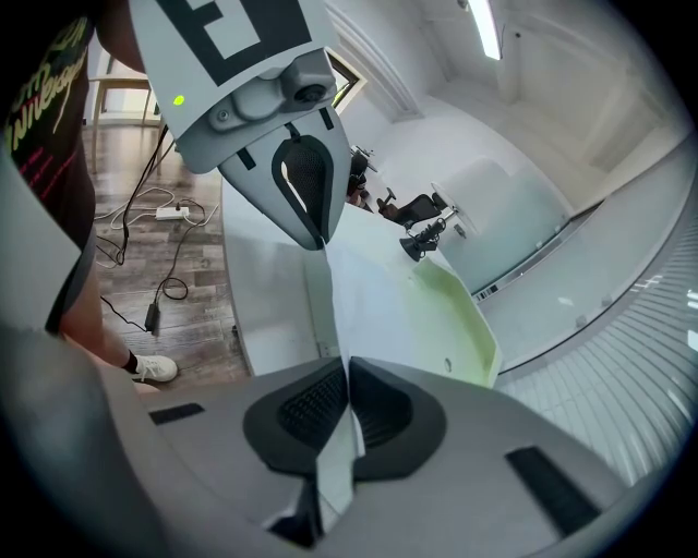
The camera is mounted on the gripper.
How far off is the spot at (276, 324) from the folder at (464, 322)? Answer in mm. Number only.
530

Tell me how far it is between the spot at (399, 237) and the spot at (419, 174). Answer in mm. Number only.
2242

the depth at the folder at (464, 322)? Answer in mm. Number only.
440

